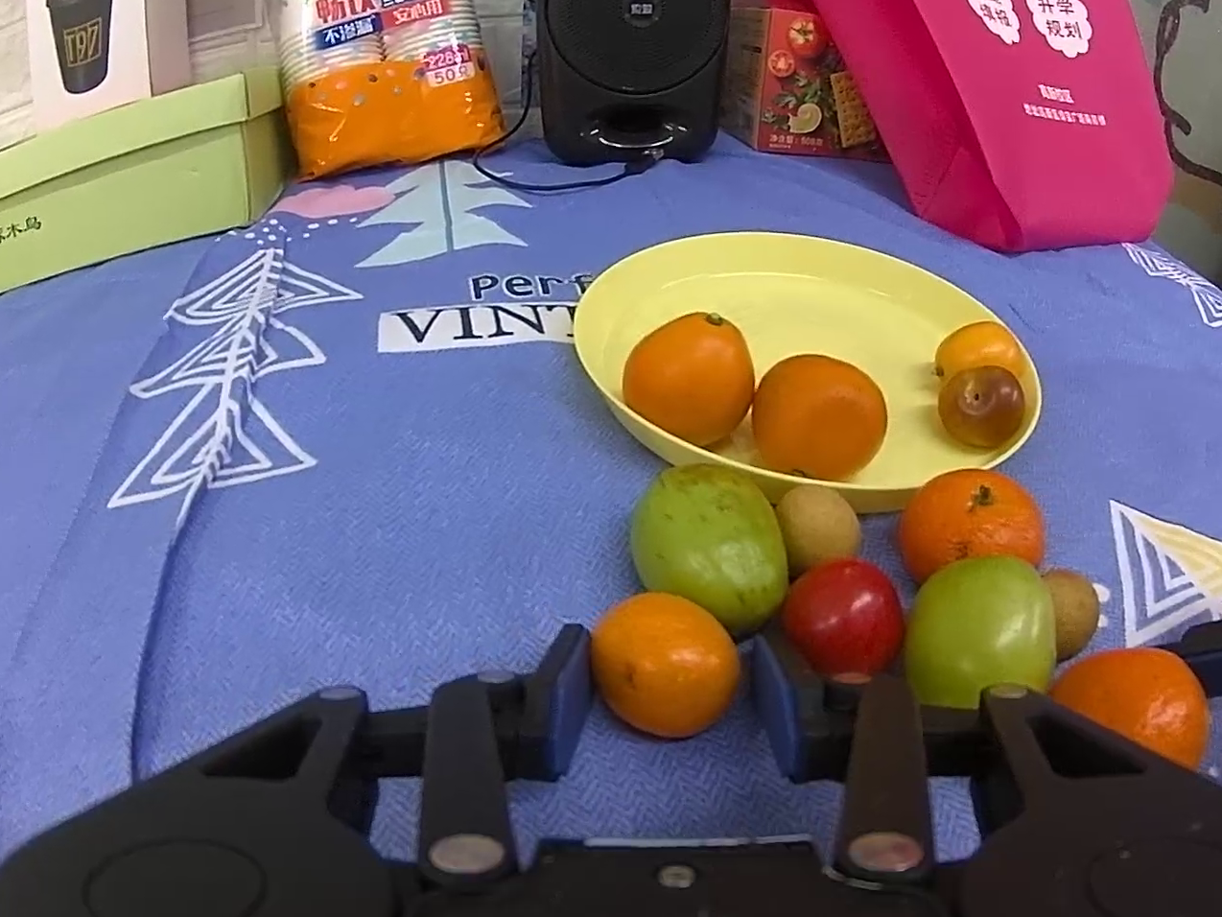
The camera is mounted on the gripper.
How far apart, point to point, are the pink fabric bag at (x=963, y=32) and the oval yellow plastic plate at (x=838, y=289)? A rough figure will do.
231 millimeters
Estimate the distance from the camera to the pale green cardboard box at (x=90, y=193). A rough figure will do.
298 millimeters
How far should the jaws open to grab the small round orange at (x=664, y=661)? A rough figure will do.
30 millimeters
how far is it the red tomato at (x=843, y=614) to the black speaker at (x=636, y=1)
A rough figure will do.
407 millimeters
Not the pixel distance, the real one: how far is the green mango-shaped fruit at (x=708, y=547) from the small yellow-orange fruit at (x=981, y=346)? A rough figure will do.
155 millimeters
